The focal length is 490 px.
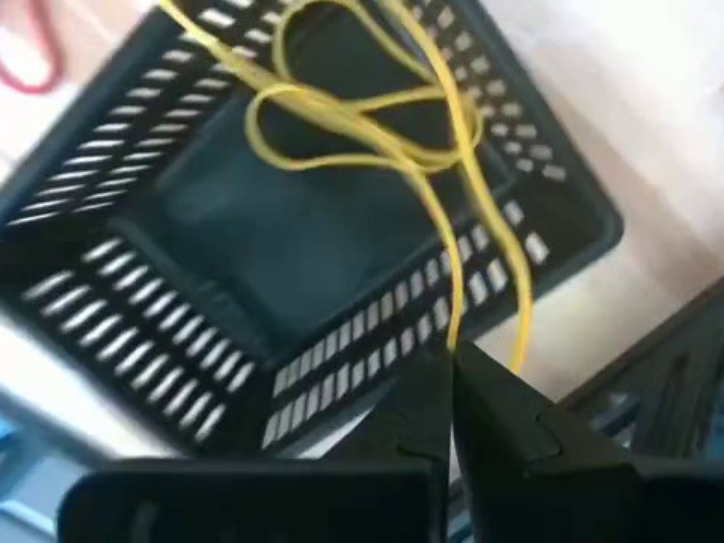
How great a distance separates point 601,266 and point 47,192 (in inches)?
7.20

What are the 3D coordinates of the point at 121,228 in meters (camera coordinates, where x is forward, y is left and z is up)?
(0.190, 0.089, 0.016)

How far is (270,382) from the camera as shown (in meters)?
0.198

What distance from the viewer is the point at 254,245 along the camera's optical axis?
190mm

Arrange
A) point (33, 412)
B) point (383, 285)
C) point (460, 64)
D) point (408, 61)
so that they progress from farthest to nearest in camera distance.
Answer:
point (33, 412) > point (383, 285) > point (408, 61) > point (460, 64)

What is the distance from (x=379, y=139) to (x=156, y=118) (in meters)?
0.068

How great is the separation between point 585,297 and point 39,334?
0.612 ft

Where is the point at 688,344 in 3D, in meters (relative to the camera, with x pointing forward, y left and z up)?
(0.167, -0.118, -0.027)

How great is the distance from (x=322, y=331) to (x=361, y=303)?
0.81 inches

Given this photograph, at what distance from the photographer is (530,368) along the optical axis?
20.1cm

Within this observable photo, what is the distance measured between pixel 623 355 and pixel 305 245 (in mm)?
135

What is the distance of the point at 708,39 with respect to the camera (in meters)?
0.146

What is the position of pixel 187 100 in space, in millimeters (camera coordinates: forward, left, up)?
(153, 52, 52)

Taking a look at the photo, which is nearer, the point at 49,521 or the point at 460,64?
the point at 460,64

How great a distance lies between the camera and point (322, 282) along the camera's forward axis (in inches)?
7.60

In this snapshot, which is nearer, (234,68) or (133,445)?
(234,68)

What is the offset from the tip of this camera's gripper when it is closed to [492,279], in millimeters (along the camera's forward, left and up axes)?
(36, -19, 17)

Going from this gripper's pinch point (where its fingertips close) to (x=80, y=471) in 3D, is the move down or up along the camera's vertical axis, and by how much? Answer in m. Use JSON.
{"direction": "down", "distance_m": 0.080}

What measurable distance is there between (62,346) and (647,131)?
20.1 centimetres

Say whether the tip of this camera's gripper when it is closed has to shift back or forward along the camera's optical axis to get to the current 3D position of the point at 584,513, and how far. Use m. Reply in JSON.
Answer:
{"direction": "back", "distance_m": 0.064}

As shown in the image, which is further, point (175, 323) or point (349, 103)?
point (175, 323)

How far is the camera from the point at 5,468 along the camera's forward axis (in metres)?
0.259

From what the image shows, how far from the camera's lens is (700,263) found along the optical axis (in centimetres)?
17.4

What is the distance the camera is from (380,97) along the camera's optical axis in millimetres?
161

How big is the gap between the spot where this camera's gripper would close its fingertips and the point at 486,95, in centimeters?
7.5

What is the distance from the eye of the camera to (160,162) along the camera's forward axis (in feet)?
0.585

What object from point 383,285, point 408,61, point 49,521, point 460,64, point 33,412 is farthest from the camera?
point 49,521
